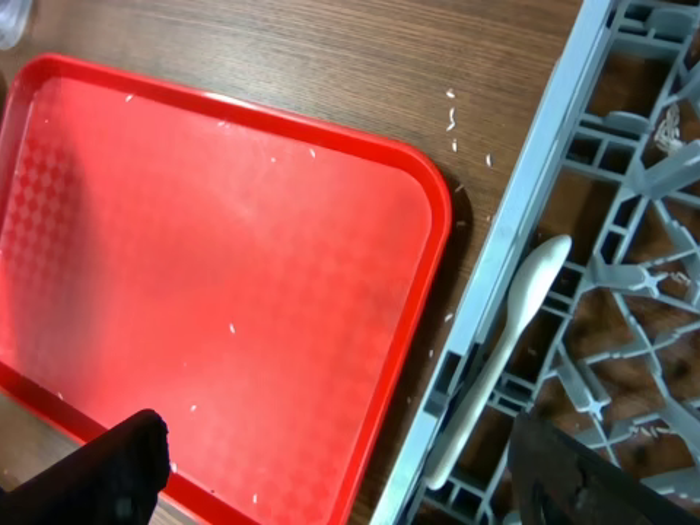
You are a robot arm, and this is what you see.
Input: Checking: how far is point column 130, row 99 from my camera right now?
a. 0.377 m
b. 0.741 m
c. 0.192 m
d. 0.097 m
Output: a.
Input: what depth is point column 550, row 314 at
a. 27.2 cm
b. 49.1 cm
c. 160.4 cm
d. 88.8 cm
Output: a.
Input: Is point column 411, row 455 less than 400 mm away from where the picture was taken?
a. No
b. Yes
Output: b.
